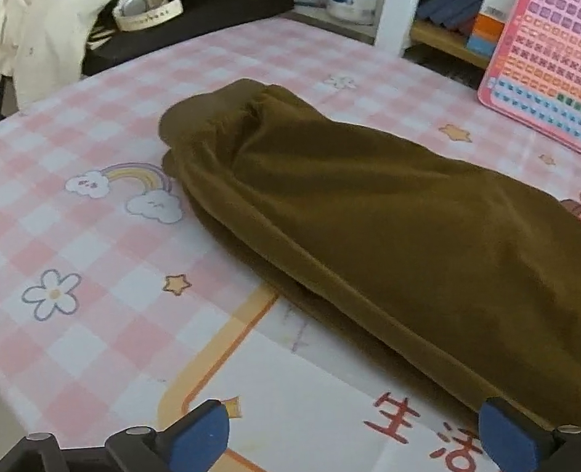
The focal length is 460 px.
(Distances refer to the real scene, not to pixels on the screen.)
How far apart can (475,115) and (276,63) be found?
0.236 metres

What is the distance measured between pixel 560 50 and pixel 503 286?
15.16 inches

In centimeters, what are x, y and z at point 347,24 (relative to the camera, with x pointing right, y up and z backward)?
(8.0, 33.8, -67.3)

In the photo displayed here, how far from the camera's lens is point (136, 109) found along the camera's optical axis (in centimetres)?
40.4

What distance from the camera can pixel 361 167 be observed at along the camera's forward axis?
312mm

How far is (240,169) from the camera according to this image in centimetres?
29.4

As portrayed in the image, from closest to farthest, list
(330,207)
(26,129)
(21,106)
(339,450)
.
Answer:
(339,450) → (330,207) → (26,129) → (21,106)

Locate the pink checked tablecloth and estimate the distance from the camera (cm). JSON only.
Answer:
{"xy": [47, 215], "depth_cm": 29.1}

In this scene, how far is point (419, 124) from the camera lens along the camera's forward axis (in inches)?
17.42

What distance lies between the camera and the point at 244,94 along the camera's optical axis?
0.331 meters

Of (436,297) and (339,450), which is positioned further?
(436,297)

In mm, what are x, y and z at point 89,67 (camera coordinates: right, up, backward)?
(-251, 212, -505)

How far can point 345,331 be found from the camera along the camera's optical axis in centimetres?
24.2

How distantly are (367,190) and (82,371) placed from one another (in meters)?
0.205

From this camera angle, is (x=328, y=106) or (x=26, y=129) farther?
(x=328, y=106)

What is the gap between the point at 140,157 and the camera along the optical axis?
13.70 inches

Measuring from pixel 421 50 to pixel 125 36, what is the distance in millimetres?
415

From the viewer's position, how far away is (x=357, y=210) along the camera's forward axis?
284 mm
